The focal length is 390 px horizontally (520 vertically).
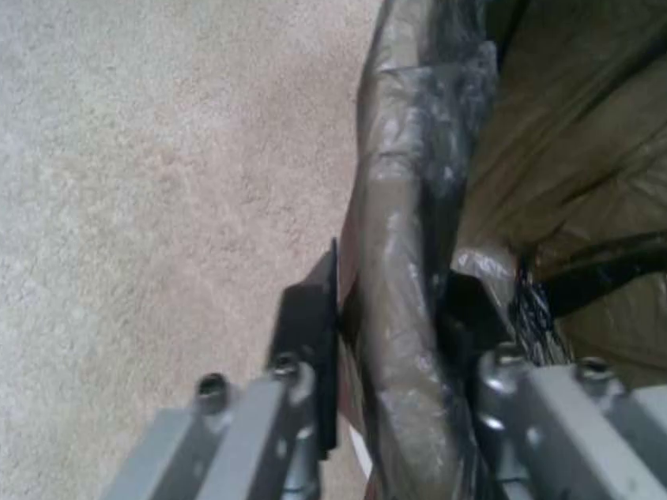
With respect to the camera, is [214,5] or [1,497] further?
[214,5]

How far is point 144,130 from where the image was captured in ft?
1.045

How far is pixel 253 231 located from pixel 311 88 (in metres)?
0.113

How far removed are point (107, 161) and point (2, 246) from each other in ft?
0.272

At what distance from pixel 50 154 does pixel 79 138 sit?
22 millimetres

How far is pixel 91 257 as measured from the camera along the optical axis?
28.8cm

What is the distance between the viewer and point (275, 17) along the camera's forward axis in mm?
363

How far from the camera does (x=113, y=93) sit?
0.325 meters

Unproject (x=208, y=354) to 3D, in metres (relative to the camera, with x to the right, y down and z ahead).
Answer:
(-0.090, 0.057, 0.280)

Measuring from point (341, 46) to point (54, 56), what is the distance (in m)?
0.241

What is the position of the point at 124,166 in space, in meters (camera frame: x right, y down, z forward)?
(-0.164, -0.049, 0.309)

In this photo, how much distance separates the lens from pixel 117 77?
1.079 feet

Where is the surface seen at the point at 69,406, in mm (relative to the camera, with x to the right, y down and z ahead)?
(-178, 79, 261)

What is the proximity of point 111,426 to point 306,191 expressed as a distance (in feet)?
0.618

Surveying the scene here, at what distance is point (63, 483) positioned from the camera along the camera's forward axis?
249 millimetres

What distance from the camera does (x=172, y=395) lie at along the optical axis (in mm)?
270

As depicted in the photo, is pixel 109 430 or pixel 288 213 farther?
pixel 288 213

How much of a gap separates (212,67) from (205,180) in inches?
3.22

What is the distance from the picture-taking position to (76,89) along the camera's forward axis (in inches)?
12.66

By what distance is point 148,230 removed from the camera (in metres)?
0.298

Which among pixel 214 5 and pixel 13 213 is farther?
pixel 214 5
